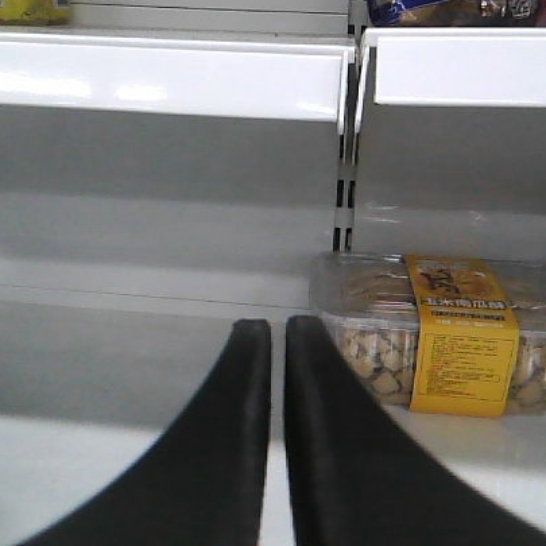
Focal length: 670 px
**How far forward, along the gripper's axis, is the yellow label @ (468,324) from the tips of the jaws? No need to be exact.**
0.33 metres.

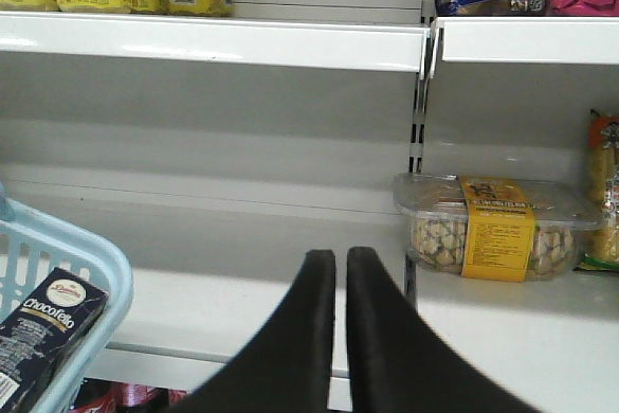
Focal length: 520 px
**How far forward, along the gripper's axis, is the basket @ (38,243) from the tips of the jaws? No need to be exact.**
0.26 metres.

